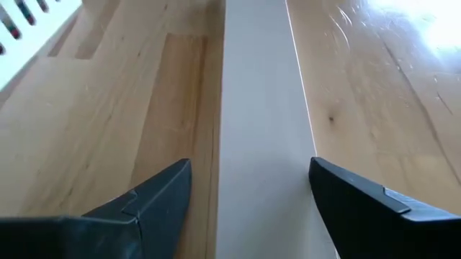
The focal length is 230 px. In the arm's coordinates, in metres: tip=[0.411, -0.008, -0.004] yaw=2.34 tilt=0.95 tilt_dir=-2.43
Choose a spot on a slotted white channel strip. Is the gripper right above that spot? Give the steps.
Slotted white channel strip: pixel (19, 49)
Spot straight below the gripper: (253, 169)
Error right in the picture ≈ -0.136 m
Error up in the picture ≈ 0.071 m
Picture right, in the arm's axes = (cos(yaw), sin(yaw)) = (cos(2.34), sin(2.34)) = (-0.696, 0.718)
Picture up, in the arm's axes = (-sin(yaw), cos(yaw)) = (-0.718, -0.696)
Move = error right × picture right + error up × picture up = -0.136 × (-0.696, 0.718) + 0.071 × (-0.718, -0.696) = (0.044, -0.147) m
Goal = tip + move = (0.411, -0.008) + (0.044, -0.147) = (0.455, -0.155) m
Length of the move = √(0.044² + (-0.147)²) = 0.153 m
Lined up (within 0.02 m)? 0.153 ≥ 0.02, so no
